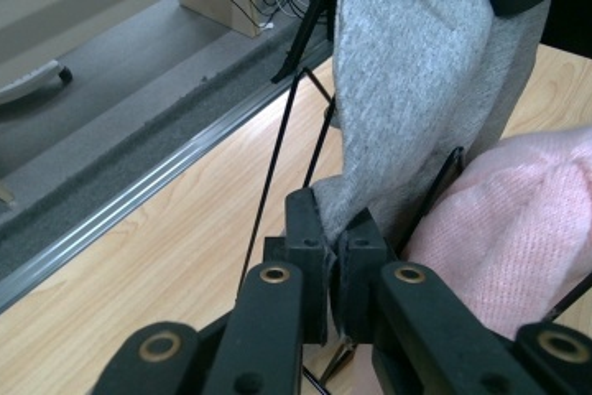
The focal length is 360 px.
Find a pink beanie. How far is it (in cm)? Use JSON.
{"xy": [523, 226], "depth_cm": 11.5}
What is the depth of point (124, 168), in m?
1.213
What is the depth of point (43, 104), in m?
1.468
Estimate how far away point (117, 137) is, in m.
1.303
